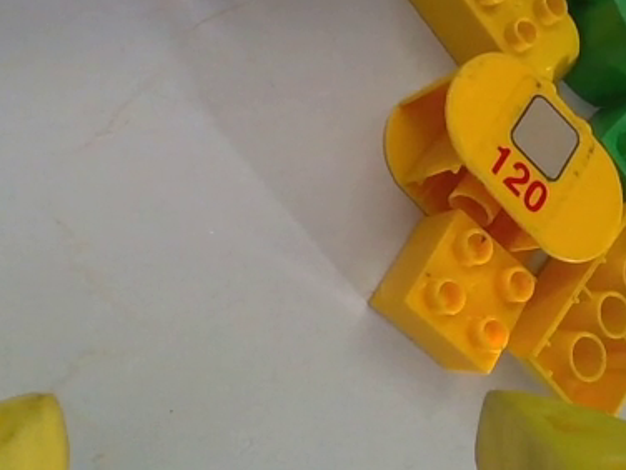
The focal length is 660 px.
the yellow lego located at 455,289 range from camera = 171 millimeters
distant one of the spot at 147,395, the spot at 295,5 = The spot at 295,5
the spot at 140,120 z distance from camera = 164 millimeters
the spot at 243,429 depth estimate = 166 millimeters
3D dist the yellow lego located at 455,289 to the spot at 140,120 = 91 millimeters
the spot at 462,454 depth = 192 millimeters
